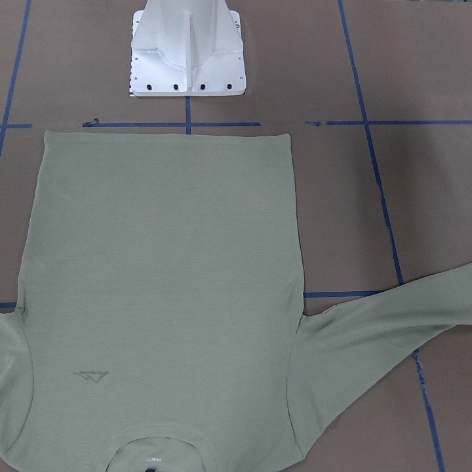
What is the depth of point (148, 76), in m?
1.030
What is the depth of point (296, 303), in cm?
83.2
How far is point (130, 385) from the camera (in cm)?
76.1
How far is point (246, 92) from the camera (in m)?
1.035
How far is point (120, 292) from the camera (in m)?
0.820
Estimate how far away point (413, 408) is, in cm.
76.3
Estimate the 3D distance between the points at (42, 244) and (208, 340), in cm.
36.5
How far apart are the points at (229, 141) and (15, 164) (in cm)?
44.6
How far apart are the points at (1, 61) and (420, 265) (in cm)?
103.0
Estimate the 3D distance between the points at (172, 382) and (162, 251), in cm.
24.6
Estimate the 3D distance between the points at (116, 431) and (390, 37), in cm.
109.0
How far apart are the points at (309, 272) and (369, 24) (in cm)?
71.0
